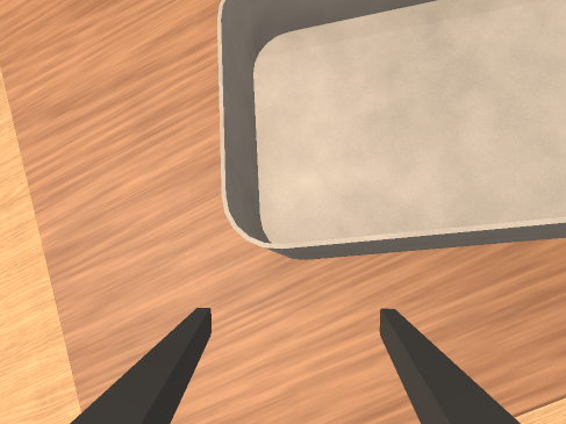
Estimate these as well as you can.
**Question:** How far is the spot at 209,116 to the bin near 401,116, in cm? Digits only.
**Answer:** 13

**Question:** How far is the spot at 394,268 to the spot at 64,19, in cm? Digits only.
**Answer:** 32

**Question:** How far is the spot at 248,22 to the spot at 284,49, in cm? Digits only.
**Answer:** 3

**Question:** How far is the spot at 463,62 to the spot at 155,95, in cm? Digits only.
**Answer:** 21

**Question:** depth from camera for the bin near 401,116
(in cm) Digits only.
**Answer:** 24

